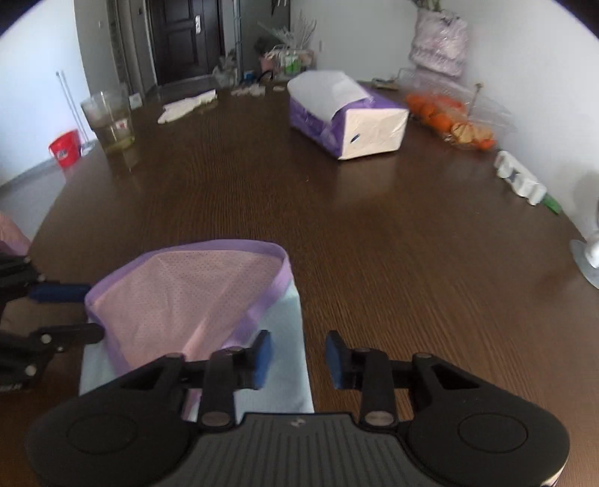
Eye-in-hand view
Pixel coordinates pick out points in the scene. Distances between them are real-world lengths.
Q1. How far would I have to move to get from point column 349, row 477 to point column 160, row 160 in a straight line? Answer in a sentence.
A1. The direct distance between point column 349, row 477 and point column 160, row 160 works out to 40.4 cm.

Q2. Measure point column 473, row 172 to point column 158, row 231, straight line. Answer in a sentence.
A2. A straight line from point column 473, row 172 to point column 158, row 231 would be 41.0 cm long.

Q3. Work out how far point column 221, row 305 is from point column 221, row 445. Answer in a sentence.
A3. Point column 221, row 305 and point column 221, row 445 sit about 14.8 cm from each other.

